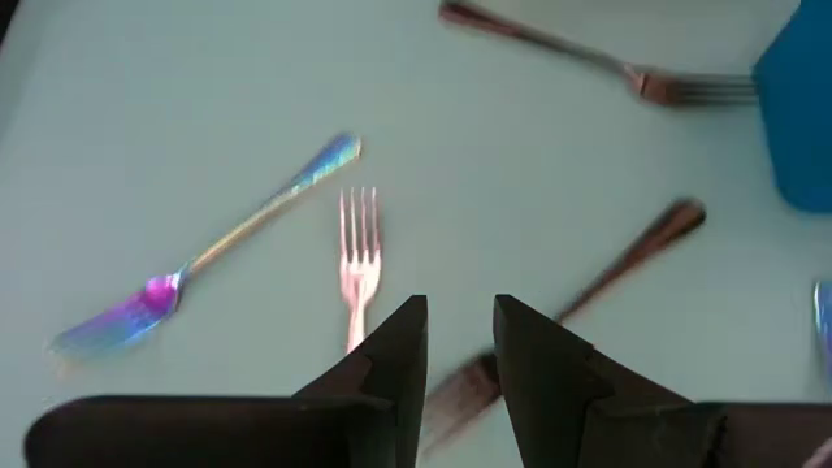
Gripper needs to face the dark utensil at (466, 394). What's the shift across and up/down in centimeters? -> right: 1.4 cm / down: 9.9 cm
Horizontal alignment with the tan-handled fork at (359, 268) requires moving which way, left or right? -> left
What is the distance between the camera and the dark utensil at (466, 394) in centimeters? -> 22.3 cm
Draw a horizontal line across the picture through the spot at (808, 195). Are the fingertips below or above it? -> below
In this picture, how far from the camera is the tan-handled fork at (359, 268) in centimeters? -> 24.6 cm
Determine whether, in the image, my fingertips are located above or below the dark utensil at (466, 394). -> above
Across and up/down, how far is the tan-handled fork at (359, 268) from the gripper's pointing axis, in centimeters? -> left: 4.6 cm / down: 4.5 cm
